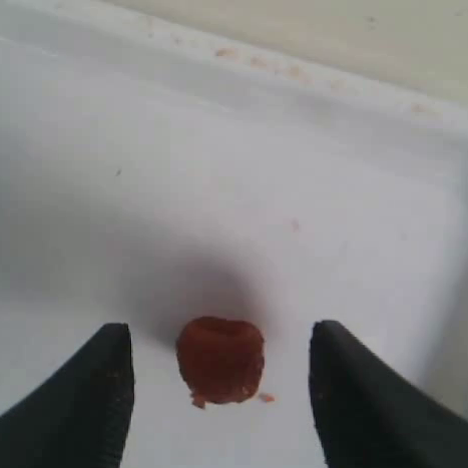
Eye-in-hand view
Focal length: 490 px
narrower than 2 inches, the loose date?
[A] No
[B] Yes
B
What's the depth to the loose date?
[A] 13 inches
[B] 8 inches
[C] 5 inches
C
